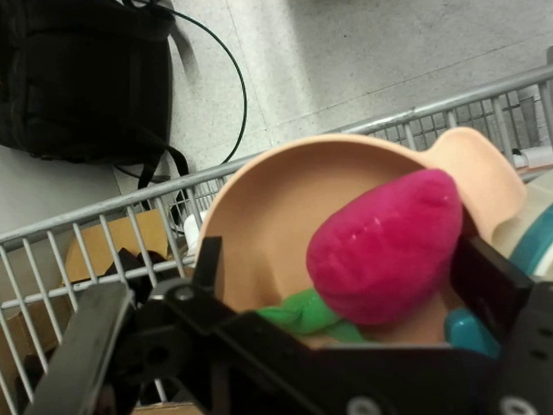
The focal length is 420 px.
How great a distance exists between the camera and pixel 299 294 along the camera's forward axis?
198 mm

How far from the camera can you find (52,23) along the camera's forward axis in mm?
617

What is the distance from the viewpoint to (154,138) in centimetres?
85.6

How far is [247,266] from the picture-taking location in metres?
0.205

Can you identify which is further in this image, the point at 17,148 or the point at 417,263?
the point at 17,148

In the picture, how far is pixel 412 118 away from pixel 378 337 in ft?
0.350

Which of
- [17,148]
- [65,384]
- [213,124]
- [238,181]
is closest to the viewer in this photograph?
[65,384]

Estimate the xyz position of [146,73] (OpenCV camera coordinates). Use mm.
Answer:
(-256, -264, 826)

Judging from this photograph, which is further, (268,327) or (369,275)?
(369,275)

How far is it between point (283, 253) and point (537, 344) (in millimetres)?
129

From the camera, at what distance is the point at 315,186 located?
0.636ft

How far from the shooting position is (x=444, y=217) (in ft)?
0.464

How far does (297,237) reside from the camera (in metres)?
0.206

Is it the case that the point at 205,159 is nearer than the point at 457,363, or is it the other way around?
the point at 457,363

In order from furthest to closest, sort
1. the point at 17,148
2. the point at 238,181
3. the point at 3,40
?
1. the point at 17,148
2. the point at 3,40
3. the point at 238,181

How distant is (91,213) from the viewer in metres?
0.263

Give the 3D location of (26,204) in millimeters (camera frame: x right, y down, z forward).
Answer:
(-447, -6, 742)

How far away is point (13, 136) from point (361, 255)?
0.686 metres

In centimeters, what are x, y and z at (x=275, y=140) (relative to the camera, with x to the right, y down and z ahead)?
(-0.2, -15.1, 94.7)

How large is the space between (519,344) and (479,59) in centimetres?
87.1

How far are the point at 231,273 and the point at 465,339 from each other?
0.101m

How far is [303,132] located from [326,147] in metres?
0.771

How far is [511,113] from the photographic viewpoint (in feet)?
2.323
